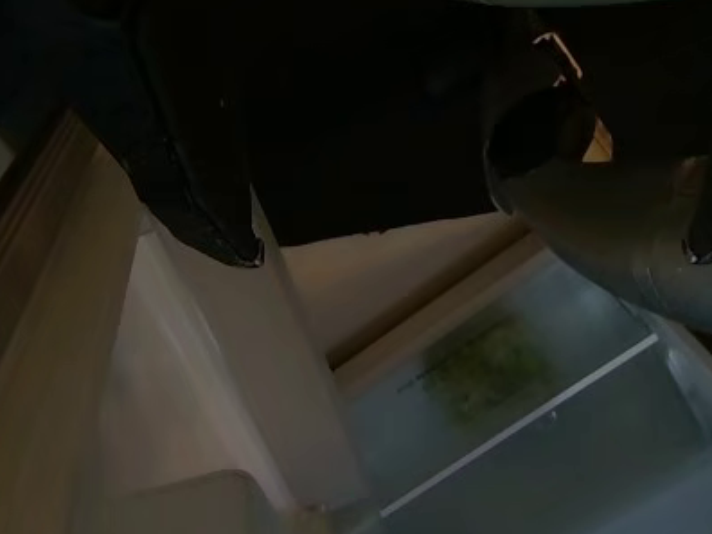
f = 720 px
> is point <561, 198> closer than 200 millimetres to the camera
no
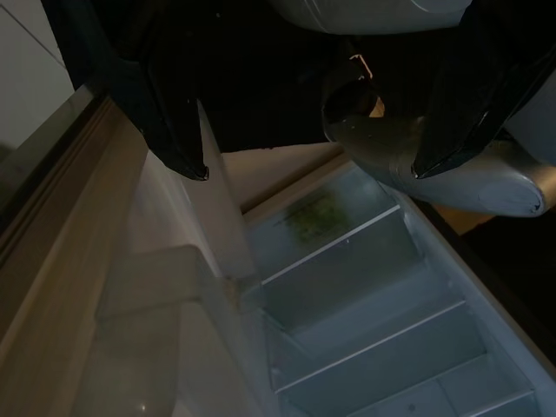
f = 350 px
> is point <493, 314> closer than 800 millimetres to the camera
yes
